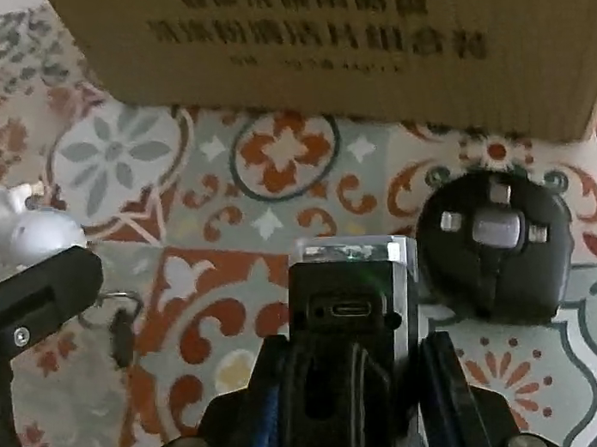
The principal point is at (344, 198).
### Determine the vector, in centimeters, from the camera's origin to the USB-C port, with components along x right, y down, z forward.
(-0.1, 2.0, 10.9)

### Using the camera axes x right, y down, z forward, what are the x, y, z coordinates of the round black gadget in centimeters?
(4.6, 1.3, 16.6)

